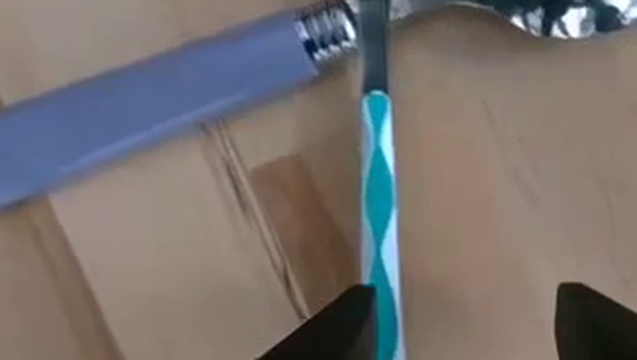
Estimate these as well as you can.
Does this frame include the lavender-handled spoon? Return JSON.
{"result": true}

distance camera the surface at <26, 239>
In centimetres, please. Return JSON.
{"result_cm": 14.2}

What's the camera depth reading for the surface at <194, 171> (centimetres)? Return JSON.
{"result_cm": 13.0}

